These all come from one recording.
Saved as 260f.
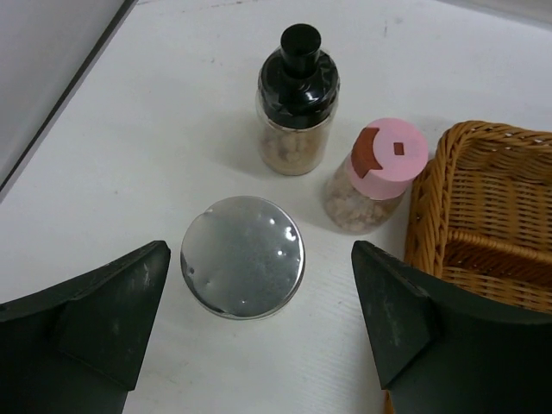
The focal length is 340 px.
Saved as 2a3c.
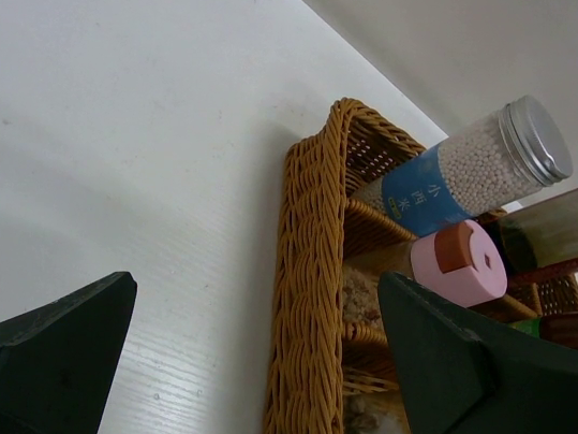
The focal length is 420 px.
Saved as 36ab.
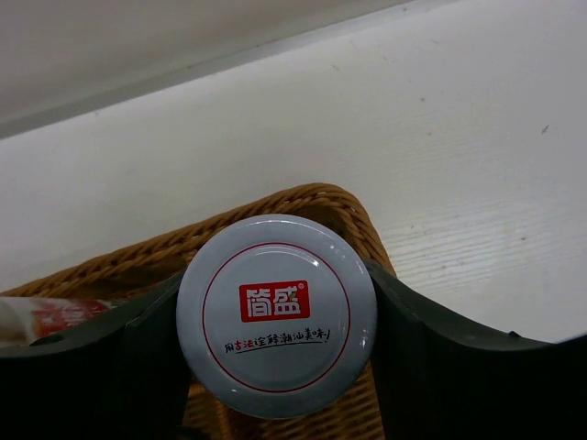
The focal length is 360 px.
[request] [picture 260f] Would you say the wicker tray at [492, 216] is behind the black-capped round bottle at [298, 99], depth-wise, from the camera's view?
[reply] Yes
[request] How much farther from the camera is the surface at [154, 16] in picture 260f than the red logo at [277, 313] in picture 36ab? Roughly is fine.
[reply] 12 inches
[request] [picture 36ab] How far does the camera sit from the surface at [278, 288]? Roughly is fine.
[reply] 4 inches
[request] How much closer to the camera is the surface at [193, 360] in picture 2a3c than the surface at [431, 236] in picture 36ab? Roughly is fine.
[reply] 2 inches
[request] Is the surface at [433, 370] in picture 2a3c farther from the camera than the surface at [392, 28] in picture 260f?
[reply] No
